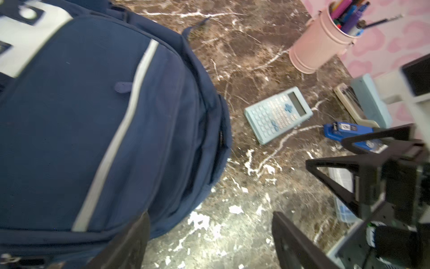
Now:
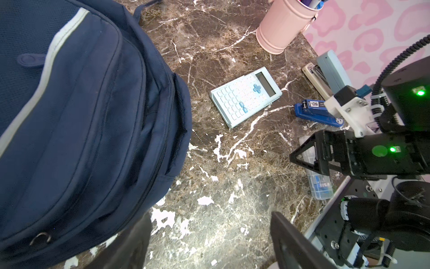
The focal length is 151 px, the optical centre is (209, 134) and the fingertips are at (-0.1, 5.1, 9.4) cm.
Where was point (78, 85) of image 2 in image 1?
[154, 108]
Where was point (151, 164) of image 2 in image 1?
[202, 176]
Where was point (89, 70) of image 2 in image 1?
[162, 96]
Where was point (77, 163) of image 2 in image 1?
[158, 174]
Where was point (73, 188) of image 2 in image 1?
[155, 193]
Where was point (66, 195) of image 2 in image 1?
[152, 198]
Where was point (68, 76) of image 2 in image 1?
[147, 100]
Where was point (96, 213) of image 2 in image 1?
[167, 213]
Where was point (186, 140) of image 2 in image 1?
[226, 156]
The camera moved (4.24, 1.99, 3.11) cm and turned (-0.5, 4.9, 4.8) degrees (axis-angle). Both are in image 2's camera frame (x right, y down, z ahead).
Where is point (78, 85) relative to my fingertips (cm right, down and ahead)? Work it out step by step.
In image 1: (154, 108)
Lens distortion: small
Corrected for the turn = (154, 108) rotated by (0.5, -4.9, -4.8) degrees = (137, 111)
Shift in x = 137 − 78 = 59 px
Pixels from centre = 137 − 209 = -72 px
Depth = (focal length × move right − pixels from centre × move ahead) / shift = (151 × 4.24 − (-72) × 3.11) / 59 = (640.24 − (-223.92)) / 59 = 864.16 / 59 = 14.6 cm
Right of the camera ≈ -12.7 cm
Down from the camera ≈ -4.5 cm
Offset = (right, down, depth) − fingertips = (-12.7, -4.5, 14.6) − (-0.1, 5.1, 9.4) = (-12.6, -9.6, 5.2) cm
If I closed now, would that point be between the fingertips? no
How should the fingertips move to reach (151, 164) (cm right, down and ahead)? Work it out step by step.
In image 1: (202, 176)
Lens distortion: small
Corrected for the turn = (202, 176) rotated by (0.5, -4.9, -4.8) degrees = (193, 176)
Shift in x = 193 − 151 = 42 px
Pixels from centre = 193 − 209 = -16 px
Depth = (focal length × move right − pixels from centre × move ahead) / shift = (151 × 4.24 − (-16) × 3.11) / 42 = (640.24 − (-49.76)) / 42 = 690 / 42 = 16.4 cm
Right of the camera ≈ -6.3 cm
Down from the camera ≈ 3.1 cm
Offset = (right, down, depth) − fingertips = (-6.3, 3.1, 16.4) − (-0.1, 5.1, 9.4) = (-6.2, -2.0, 7.0) cm
If I closed now, would that point be between the fingertips? no
